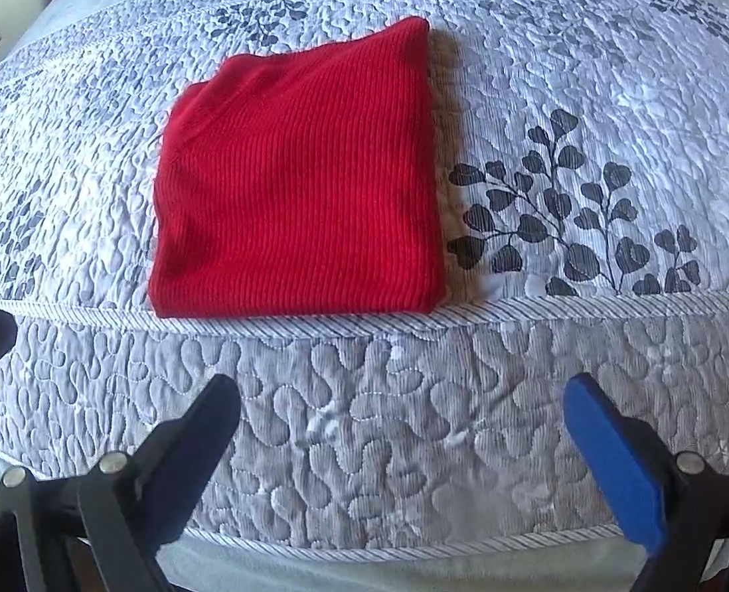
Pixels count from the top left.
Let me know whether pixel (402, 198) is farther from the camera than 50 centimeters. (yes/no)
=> No.
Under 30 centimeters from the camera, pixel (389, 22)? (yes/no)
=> No.
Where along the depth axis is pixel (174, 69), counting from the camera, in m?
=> Around 0.440 meters.
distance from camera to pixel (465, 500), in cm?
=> Around 21.7 centimeters.
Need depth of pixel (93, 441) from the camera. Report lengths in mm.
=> Around 267 millimeters.
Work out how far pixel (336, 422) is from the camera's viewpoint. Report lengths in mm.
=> Around 243 millimeters.
